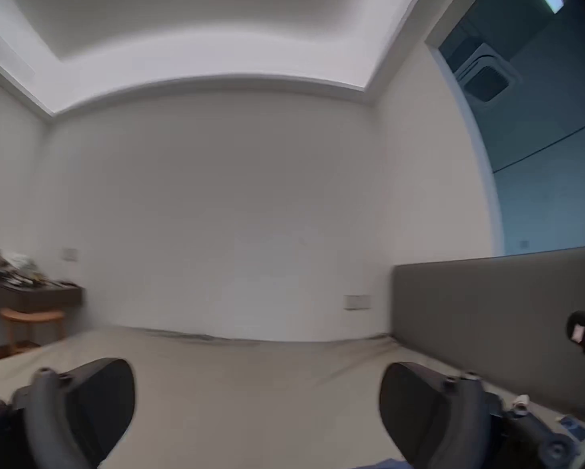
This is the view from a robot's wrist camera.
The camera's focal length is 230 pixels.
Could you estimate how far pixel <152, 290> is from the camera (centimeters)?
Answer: Approximately 127.4 cm
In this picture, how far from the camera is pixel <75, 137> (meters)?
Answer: Approximately 1.323 m
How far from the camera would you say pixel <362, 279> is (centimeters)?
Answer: Approximately 149.6 cm
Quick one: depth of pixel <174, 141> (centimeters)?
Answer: Approximately 145.6 cm
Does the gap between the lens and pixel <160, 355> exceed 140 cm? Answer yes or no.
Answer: No
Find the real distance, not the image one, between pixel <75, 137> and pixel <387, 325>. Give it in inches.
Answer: Approximately 121.8 in
